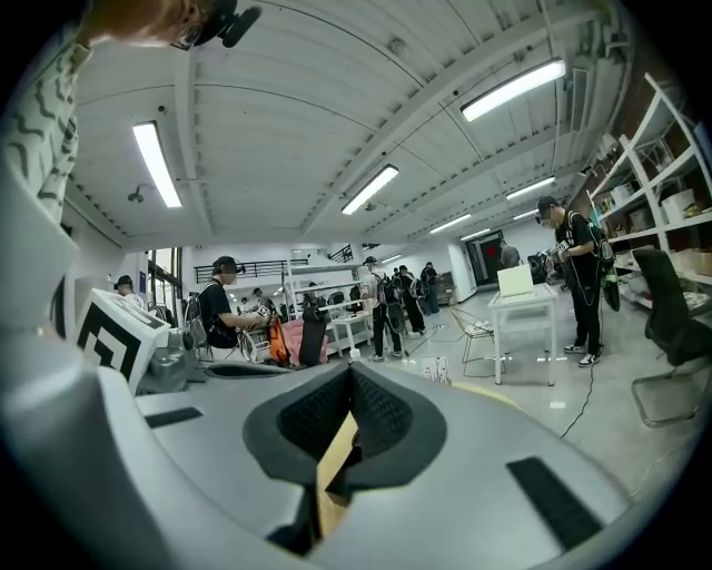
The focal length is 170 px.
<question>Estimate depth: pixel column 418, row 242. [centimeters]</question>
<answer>454.4 centimeters</answer>
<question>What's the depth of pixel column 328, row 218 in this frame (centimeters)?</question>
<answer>348.3 centimeters</answer>
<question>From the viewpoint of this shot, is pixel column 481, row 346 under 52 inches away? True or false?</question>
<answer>False</answer>
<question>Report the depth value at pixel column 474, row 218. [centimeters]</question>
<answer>401.1 centimeters</answer>
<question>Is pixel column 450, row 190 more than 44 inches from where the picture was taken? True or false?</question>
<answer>True</answer>
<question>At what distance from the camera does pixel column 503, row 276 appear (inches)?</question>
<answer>51.6 inches</answer>
